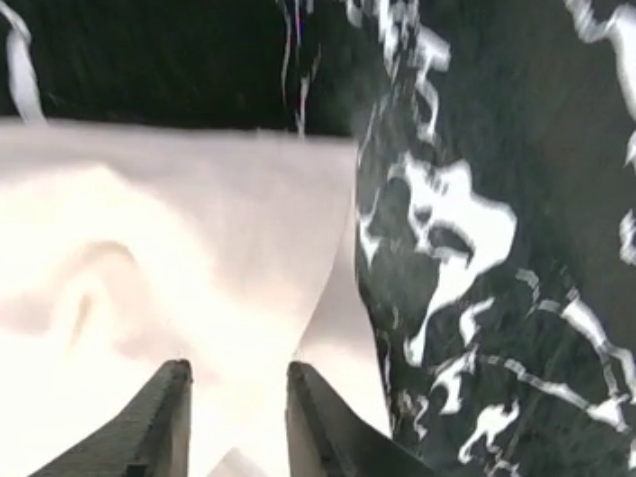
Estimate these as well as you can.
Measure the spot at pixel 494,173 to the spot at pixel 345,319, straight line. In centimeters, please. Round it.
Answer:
Around 5 centimeters
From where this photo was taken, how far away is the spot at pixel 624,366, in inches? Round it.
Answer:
Around 8 inches
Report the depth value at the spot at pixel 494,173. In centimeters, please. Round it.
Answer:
Around 19 centimeters
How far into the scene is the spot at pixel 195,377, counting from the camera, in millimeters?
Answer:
Around 192 millimeters
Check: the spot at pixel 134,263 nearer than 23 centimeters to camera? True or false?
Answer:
True
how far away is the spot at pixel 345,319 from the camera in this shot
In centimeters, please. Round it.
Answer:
Around 20 centimeters
